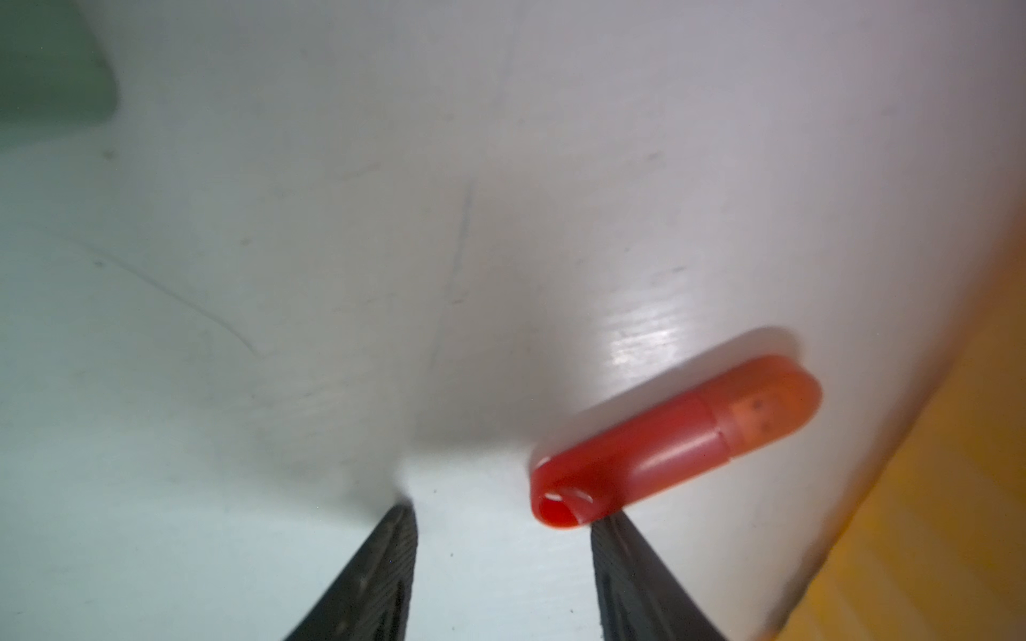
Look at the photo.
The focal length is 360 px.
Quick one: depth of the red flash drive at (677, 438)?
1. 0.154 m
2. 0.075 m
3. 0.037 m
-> 2
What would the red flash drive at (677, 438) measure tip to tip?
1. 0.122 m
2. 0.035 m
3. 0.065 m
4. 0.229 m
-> 3
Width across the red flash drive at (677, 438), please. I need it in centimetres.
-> 1.7 cm
